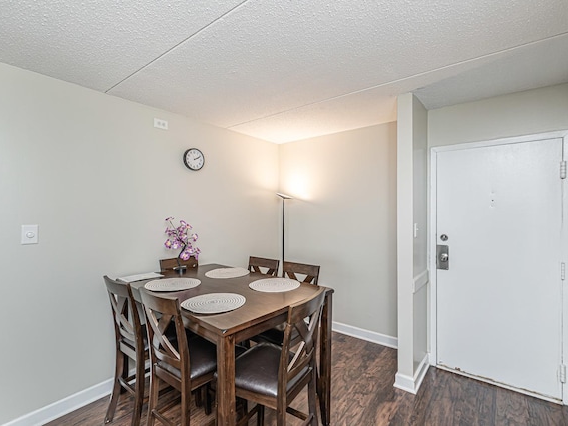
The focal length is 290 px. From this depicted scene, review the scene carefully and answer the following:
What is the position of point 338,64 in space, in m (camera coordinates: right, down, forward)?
(0.35, -0.93, 1.80)

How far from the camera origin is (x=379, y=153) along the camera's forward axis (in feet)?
9.95

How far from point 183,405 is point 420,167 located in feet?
7.70

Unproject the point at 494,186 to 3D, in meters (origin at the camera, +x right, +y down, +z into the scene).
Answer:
(1.71, -0.22, 2.27)

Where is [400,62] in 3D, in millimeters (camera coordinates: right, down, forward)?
(729, -936, 1768)

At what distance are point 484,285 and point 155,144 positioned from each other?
3066mm

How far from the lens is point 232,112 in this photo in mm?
2708

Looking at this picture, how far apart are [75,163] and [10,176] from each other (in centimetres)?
36

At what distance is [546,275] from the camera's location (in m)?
2.07

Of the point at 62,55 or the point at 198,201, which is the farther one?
the point at 198,201

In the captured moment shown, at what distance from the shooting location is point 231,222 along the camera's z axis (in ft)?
10.7

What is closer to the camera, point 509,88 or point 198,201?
point 509,88

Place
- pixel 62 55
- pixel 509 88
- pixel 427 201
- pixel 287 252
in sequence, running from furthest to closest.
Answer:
pixel 287 252 → pixel 427 201 → pixel 509 88 → pixel 62 55

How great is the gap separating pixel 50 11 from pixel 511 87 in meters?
2.85

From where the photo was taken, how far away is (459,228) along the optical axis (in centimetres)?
244

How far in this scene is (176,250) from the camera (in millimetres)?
2779

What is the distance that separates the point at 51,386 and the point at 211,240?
5.18 feet

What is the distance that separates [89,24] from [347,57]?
136 centimetres

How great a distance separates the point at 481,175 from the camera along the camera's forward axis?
7.62ft

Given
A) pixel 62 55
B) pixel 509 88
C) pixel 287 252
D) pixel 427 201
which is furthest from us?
pixel 287 252

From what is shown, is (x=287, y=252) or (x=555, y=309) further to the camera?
(x=287, y=252)

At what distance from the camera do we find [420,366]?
240 cm

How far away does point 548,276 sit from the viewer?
6.77 ft
